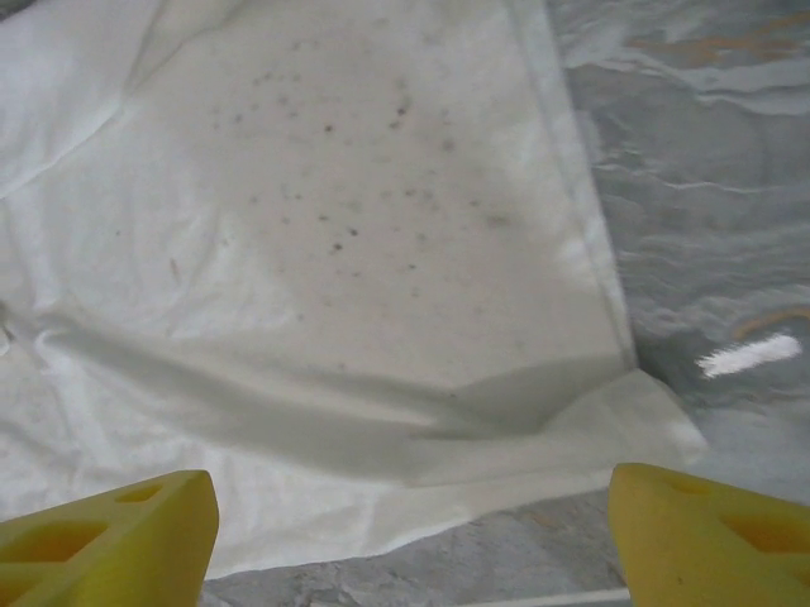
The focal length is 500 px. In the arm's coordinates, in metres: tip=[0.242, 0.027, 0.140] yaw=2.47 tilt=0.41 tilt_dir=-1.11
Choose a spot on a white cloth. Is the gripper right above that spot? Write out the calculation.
White cloth: at (291, 283)
Going straight down, the gripper lands at: (522, 310)
Gap right in the picture ≈ -0.113 m
Gap up in the picture ≈ 0.004 m
Picture right, in the arm's axes = (cos(yaw), sin(yaw)) = (cos(2.47), sin(2.47)) = (-0.783, 0.622)
Picture up, in the arm's axes = (-sin(yaw), cos(yaw)) = (-0.622, -0.783)
Move = gap right × picture right + gap up × picture up = -0.113 × (-0.783, 0.622) + 0.004 × (-0.622, -0.783) = (0.086, -0.073) m
New position = tip + move = (0.242, 0.027) + (0.086, -0.073) = (0.328, -0.046) m
Distance to move = √(0.086² + (-0.073)²) = 0.113 m
Lined up (within 0.02 m)? 0.113 ≥ 0.02, so no
